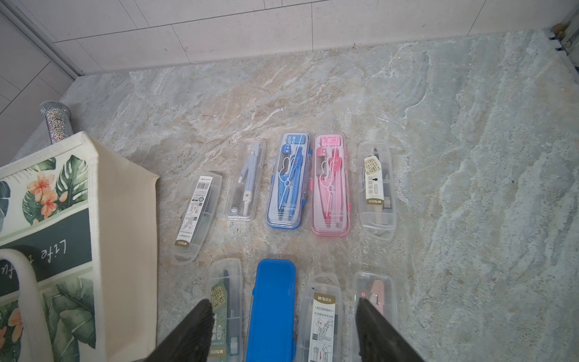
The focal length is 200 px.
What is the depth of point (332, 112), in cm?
36.8
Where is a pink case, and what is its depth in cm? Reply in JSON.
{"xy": [328, 182], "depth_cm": 29.7}
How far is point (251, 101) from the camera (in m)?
0.421
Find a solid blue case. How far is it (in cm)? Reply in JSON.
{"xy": [270, 341], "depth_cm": 23.0}
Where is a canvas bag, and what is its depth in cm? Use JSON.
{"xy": [79, 205], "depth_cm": 25.0}
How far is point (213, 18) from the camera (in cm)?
43.2
